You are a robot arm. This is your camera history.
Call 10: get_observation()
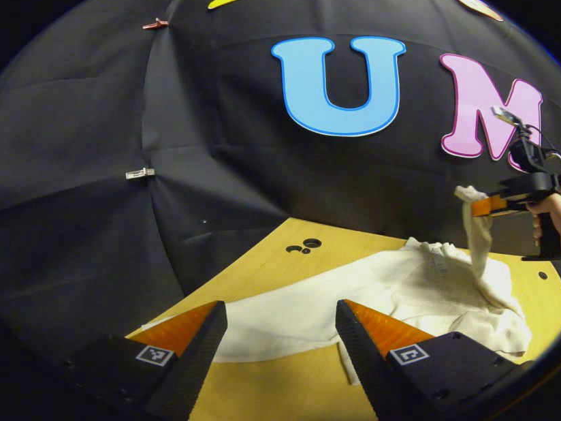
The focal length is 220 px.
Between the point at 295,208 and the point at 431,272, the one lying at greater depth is the point at 295,208.
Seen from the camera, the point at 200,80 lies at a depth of 571 millimeters.
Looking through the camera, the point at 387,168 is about 496 millimeters away.
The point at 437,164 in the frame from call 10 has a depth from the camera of 421 millimeters.
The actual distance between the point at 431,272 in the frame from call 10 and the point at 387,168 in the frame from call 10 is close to 325 millimeters.
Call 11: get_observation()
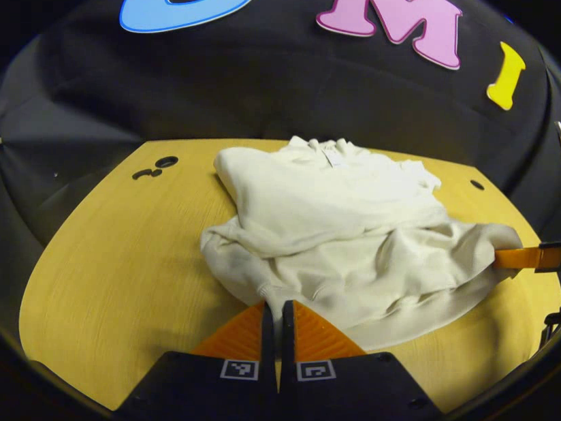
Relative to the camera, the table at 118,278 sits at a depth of 199 millimeters.
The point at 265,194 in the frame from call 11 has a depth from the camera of 276 millimeters.
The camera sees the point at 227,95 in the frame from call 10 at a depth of 574 millimeters.
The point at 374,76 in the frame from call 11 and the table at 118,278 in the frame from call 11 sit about 583 millimeters from each other.
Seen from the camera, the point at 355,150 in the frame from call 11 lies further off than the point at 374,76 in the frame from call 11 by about 147 millimeters.
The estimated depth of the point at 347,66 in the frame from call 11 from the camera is 329 millimeters.
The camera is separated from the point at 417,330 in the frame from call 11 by 146 millimeters.
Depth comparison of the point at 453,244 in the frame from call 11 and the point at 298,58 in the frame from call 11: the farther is the point at 298,58 in the frame from call 11.
